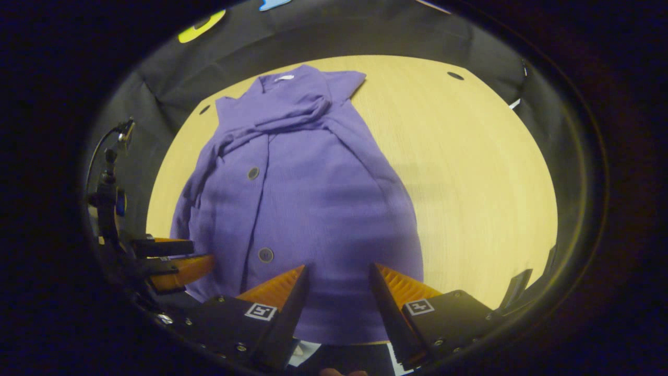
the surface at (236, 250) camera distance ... 17.5 centimeters
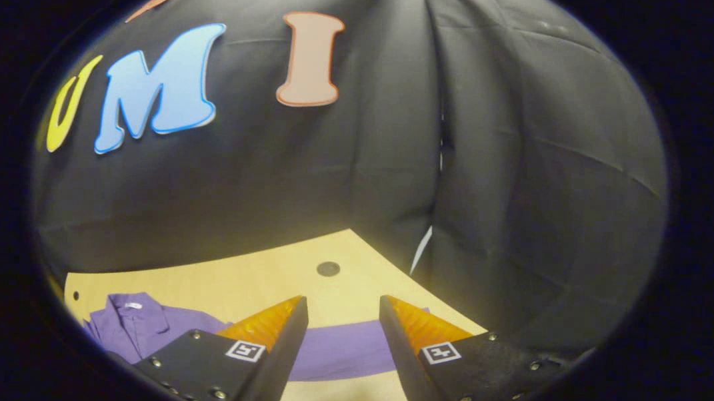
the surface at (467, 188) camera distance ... 56.3 centimeters
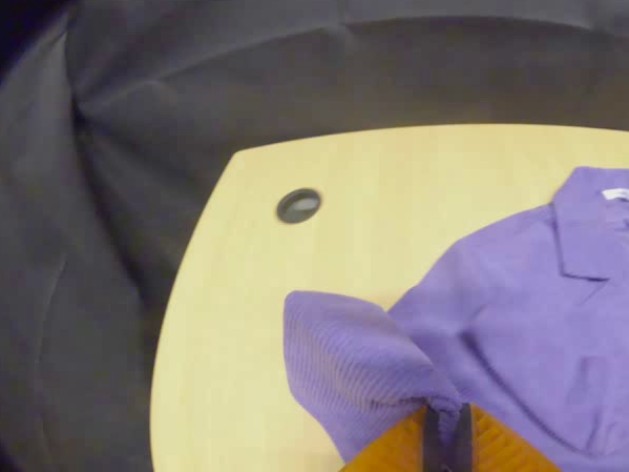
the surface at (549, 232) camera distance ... 24.0 centimeters
